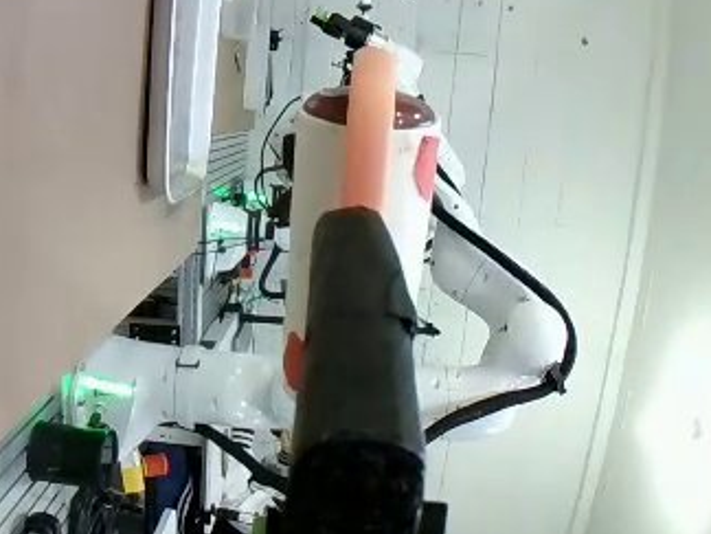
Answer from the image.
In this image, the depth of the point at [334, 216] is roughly 0.17 meters.
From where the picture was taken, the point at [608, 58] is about 3.70 meters away.
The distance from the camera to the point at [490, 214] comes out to 3.90 meters.
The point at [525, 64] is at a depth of 3.75 meters.
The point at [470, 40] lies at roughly 3.74 meters from the camera.
